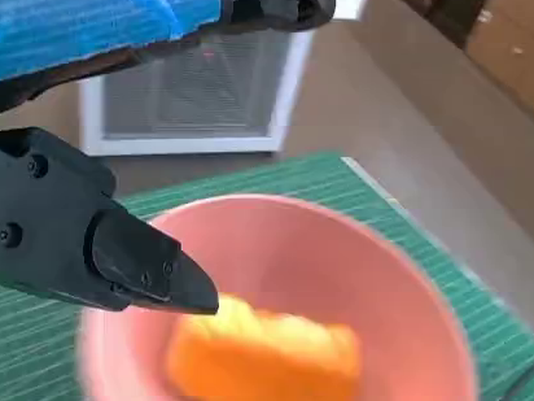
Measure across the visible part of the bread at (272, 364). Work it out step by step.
True size ≈ 10.5 cm
Edge pixels: (170, 338), (359, 387)
Apparent size = √((359 − 170)² + (387 − 338)²) = 195 px
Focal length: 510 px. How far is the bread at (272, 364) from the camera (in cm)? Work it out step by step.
Distance from the camera = focal length × true size ÷ apparent size = 510 × 10.5 ÷ 195 = 27.5 cm
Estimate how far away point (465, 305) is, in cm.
40.8
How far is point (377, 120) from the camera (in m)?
2.013
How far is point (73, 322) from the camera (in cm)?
33.8
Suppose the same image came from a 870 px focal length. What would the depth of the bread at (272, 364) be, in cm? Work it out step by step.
Distance from the camera = focal length × true size ÷ apparent size = 870 × 10.5 ÷ 195 = 46.8 cm
